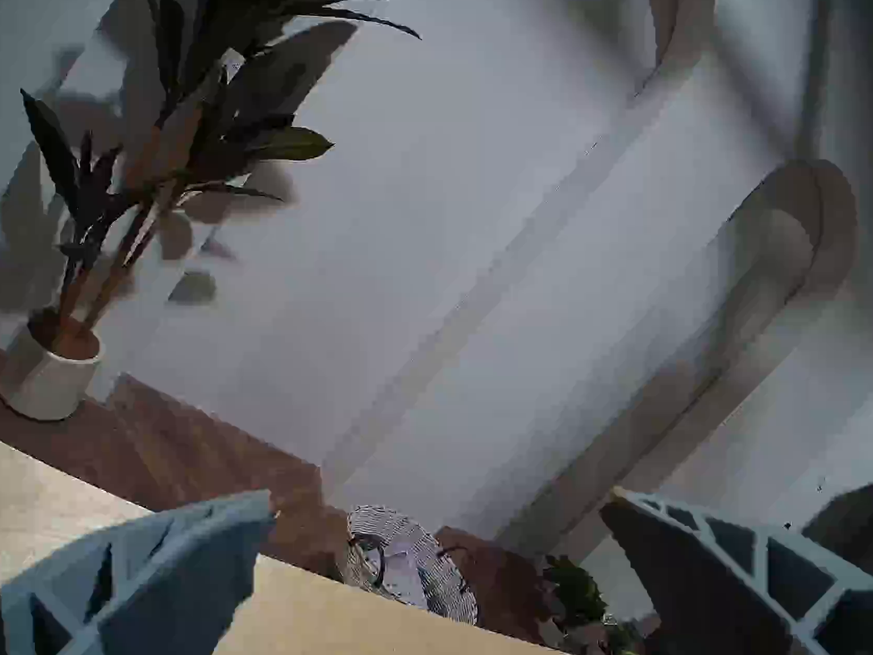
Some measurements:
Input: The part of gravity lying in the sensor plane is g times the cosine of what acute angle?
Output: 11°
